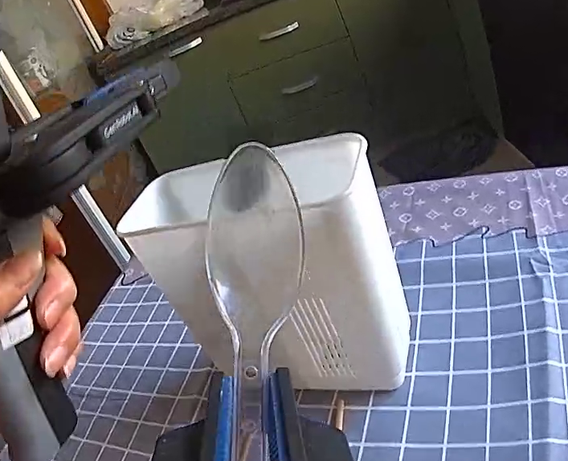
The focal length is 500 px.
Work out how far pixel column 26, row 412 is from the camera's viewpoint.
0.19 m
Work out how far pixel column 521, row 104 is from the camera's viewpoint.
1.42 m
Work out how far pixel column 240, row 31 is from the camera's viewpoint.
1.65 m
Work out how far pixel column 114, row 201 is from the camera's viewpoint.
1.52 m
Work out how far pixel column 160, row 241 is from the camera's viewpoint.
0.27 m
